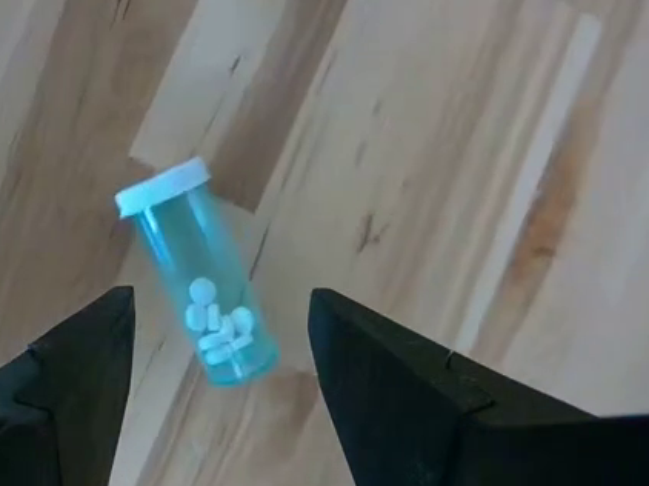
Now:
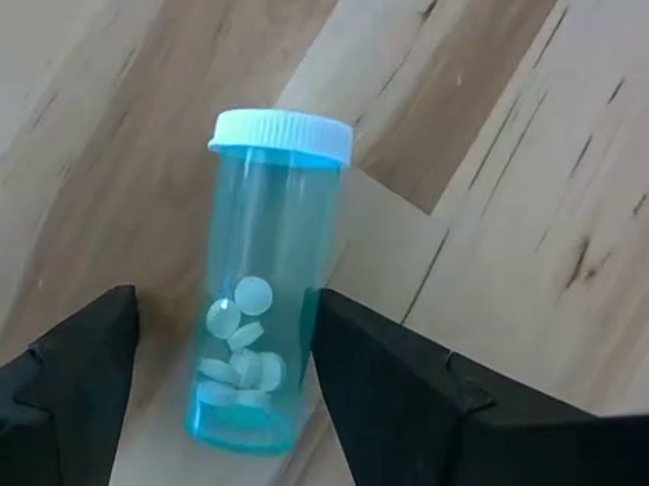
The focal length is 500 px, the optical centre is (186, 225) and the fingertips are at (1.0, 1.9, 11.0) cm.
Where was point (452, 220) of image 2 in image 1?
[271, 216]
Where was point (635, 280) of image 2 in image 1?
[407, 240]
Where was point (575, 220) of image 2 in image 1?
[361, 203]
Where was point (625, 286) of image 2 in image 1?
[400, 244]
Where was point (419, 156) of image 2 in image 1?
[241, 172]
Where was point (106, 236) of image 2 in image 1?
[21, 261]
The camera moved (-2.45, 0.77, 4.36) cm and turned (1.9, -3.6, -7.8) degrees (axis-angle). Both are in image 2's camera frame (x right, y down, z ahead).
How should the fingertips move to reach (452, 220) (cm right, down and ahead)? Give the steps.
Same point in image 1: (271, 216)
Lens distortion: small
With the camera's turn undone = (271, 216) rotated by (-1.9, 3.6, 7.8) degrees = (303, 246)
Shift in x = 303 − 452 = -149 px
Pixels from centre = 303 − 186 = 117 px
Depth = (focal length × move right − pixels from centre × move ahead) / shift = (500 × (-2.45) − 117 × 4.36) / (-149) = (-1225 − 510.12) / (-149) = -1735.12 / (-149) = 11.6 cm
Right of the camera = (x − centre x) × depth / focal length = (452 − 186) × 11.6 / 500 = 6.2 cm
Down from the camera = (y − centre y) × depth / focal length = (220 − 225) × 11.6 / 500 = -0.1 cm
From the fingertips = (right, down, depth) − fingertips = (6.2, -0.1, 11.6) − (1.0, 1.9, 11.0) = (5.2, -2.0, 0.6) cm
Would the fingertips close on that exact spot? no
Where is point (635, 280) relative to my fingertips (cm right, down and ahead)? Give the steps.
Same point in image 1: (407, 240)
Lens distortion: small
With the camera's turn undone = (407, 240) rotated by (-1.9, 3.6, 7.8) degrees = (441, 290)
Shift in x = 441 − 635 = -194 px
Pixels from centre = 441 − 186 = 255 px
Depth = (focal length × move right − pixels from centre × move ahead) / shift = (500 × (-2.45) − 255 × 4.36) / (-194) = (-1225 − 1111.8) / (-194) = -2336.8 / (-194) = 12.0 cm
Right of the camera ≈ 11.0 cm
Down from the camera ≈ 1.3 cm
From the fingertips = (right, down, depth) − fingertips = (11.0, 1.3, 12.0) − (1.0, 1.9, 11.0) = (10.0, -0.6, 1.0) cm
Would the fingertips close on that exact spot? no
